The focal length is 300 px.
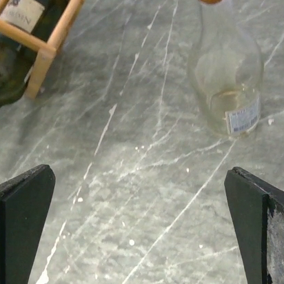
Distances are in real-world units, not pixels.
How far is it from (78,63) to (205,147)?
327mm

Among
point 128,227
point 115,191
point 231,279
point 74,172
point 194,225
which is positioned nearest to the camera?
point 231,279

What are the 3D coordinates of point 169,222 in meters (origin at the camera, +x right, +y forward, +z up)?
(0.038, 0.423, -0.114)

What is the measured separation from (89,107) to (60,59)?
155 millimetres

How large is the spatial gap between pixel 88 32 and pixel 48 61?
26.0 cm

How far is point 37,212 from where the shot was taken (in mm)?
132

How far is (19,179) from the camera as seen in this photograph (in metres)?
0.121

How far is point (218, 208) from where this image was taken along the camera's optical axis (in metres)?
0.408

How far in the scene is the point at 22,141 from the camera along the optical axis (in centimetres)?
57.3

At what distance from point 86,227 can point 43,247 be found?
0.076m

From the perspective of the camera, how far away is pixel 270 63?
1.546 ft

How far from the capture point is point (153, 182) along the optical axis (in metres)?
0.455

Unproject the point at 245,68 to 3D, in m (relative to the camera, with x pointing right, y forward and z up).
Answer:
(0.114, 0.323, 0.081)

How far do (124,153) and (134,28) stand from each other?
0.273 meters

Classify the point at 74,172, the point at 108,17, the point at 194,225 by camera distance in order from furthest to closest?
the point at 108,17
the point at 74,172
the point at 194,225

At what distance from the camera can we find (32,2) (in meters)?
0.438

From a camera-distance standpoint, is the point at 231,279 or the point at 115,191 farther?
the point at 115,191

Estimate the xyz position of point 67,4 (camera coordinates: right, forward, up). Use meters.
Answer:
(-0.117, 0.468, 0.217)

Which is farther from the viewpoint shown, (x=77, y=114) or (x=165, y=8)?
(x=165, y=8)

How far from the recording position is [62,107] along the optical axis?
57.8cm

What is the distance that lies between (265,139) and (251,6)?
0.866 ft

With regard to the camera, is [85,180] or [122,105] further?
[122,105]

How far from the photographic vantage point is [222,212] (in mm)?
405
